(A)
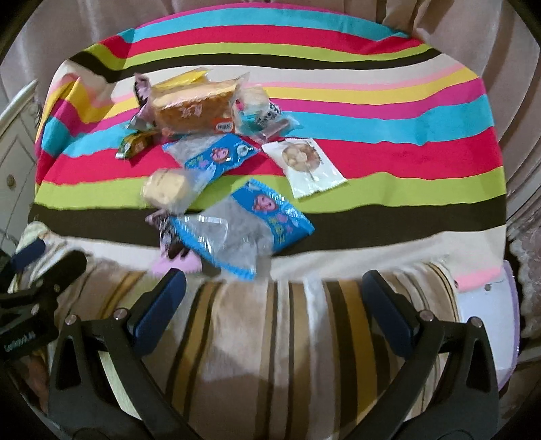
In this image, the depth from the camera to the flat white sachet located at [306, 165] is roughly 0.209m.
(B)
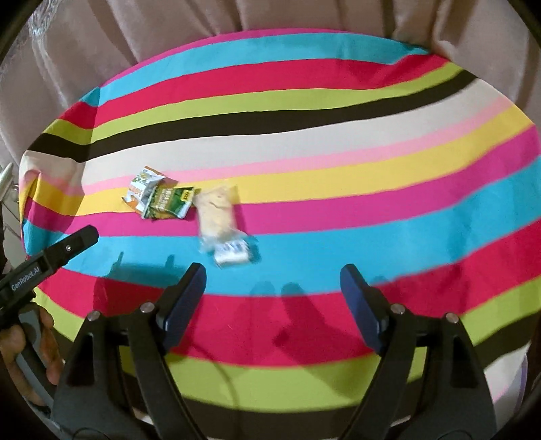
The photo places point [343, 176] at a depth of 0.243m.
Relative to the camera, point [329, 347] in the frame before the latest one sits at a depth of 0.084m.
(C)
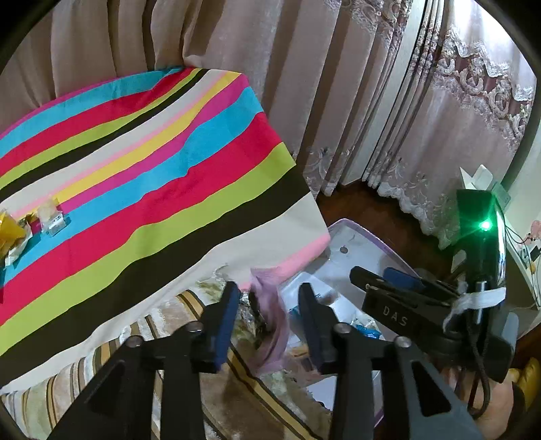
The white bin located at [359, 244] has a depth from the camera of 0.385m.
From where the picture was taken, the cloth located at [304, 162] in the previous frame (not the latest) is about 0.263m away.
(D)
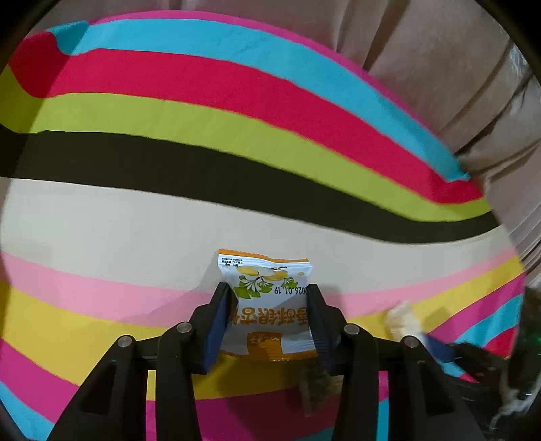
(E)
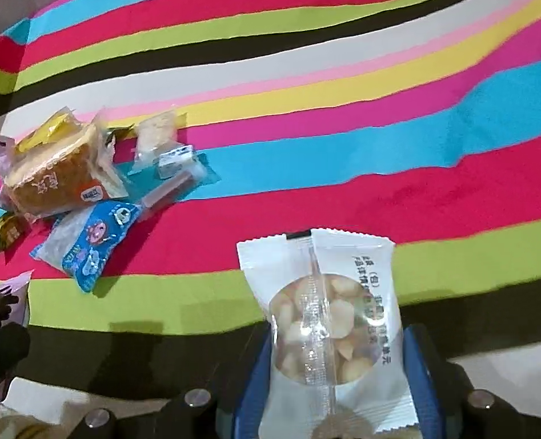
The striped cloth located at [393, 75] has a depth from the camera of 0.317m.
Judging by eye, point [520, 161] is 0.209m from the camera.
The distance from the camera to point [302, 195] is 0.256m.
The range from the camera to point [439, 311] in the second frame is 0.135m.
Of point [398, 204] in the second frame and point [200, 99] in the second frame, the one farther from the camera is point [200, 99] in the second frame.
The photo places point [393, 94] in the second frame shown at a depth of 0.274m.
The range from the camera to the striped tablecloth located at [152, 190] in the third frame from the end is 0.282m.
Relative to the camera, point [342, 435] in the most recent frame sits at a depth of 0.099m.
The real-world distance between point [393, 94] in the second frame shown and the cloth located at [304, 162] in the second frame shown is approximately 0.217m.
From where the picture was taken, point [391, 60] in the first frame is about 0.333m away.
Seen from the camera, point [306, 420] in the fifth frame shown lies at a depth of 0.100m.
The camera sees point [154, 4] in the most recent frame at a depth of 0.451m.
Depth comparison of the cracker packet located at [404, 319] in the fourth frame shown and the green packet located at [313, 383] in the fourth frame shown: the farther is the cracker packet.
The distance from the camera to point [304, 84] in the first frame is 0.335m.
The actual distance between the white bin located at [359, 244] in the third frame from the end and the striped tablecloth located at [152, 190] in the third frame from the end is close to 0.382m.
